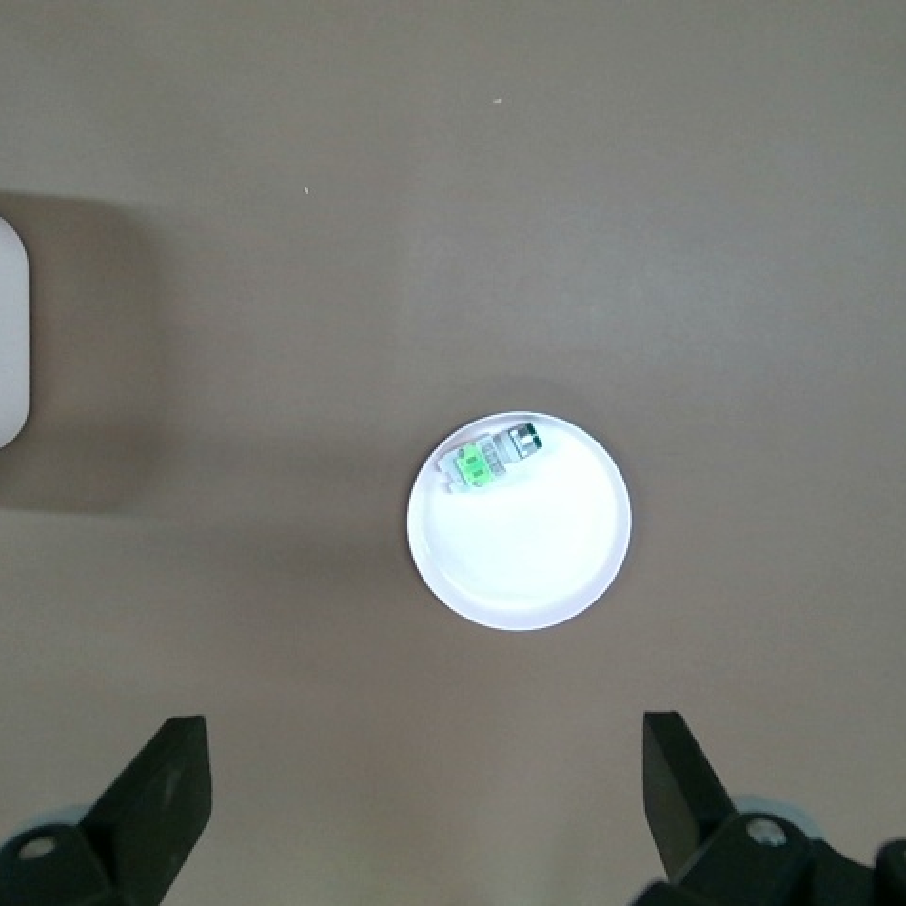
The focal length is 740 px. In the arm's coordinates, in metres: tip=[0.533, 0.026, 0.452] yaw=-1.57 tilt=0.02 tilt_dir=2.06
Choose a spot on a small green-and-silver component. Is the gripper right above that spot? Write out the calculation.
Small green-and-silver component: pixel (490, 463)
Where the gripper would land: (466, 466)
Gap right in the picture ≈ 0.019 m
Gap up in the picture ≈ 0.002 m
Picture right, in the arm's axes = (cos(yaw), sin(yaw)) = (cos(-1.57), sin(-1.57)) = (0.001, -1.000)
Picture up, in the arm's axes = (-sin(yaw), cos(yaw)) = (1.000, 0.001)
Move = gap right * picture right + gap up * picture up = 0.019 * (0.001, -1.000) + 0.002 * (1.000, 0.001) = (0.002, -0.019) m
New position = tip + move = (0.533, 0.026) + (0.002, -0.019) = (0.535, 0.007) m
Distance to move = sqrt(0.002^2 + (-0.019)^2) = 0.019 m
Lined up (within 0.02 m)? 0.019 < 0.02, so yes
